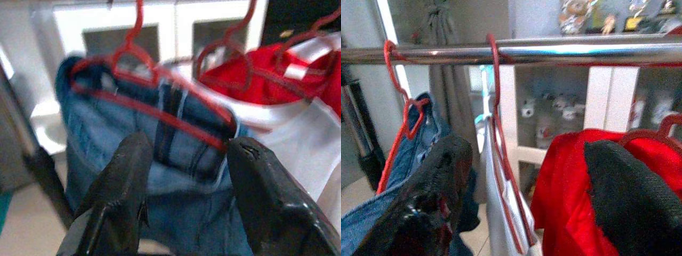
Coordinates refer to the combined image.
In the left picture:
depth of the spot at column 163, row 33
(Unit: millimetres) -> 757
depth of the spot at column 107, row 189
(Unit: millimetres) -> 63
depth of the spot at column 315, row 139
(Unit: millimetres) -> 263
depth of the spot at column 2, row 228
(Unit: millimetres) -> 816
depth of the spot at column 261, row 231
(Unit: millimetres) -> 68
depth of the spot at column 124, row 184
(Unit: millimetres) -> 65
